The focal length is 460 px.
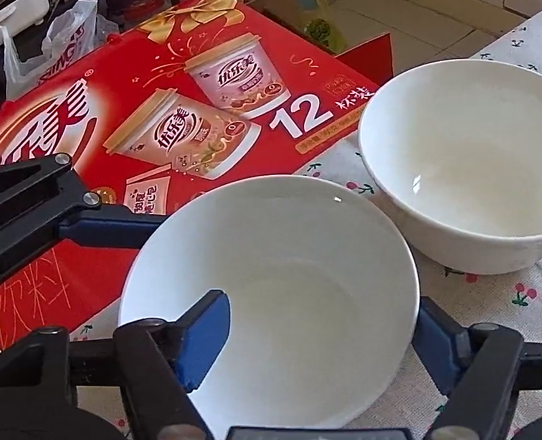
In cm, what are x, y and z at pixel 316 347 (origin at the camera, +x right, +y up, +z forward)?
(1.5, -4.6, 16.1)

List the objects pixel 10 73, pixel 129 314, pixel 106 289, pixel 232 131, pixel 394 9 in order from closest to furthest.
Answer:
1. pixel 129 314
2. pixel 106 289
3. pixel 232 131
4. pixel 10 73
5. pixel 394 9

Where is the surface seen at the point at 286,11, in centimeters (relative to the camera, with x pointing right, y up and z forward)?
(2.7, 43.8, 91.0)

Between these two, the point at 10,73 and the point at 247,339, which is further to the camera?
the point at 10,73

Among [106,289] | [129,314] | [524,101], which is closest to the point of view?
[129,314]

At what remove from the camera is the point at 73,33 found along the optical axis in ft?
2.698

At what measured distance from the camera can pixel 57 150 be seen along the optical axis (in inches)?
15.56

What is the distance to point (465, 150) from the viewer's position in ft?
0.741

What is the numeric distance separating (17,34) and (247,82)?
2.919 ft

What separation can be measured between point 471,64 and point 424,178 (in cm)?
6.6

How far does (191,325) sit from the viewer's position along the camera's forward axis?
10.6cm

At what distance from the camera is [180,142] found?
35.1 centimetres

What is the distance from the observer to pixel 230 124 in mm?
351

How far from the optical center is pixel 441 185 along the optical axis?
0.766 ft

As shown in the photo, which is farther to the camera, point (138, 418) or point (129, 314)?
point (129, 314)

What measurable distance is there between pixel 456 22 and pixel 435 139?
51.23 inches

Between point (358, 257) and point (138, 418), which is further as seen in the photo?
point (358, 257)

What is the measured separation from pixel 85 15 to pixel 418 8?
1.072 meters

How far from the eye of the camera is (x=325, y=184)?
6.38 inches

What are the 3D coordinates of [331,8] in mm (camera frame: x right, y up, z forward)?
(195, 724, 1465)

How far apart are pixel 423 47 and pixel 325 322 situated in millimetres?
1279

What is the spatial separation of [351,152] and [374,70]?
499mm

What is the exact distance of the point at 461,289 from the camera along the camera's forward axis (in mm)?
197
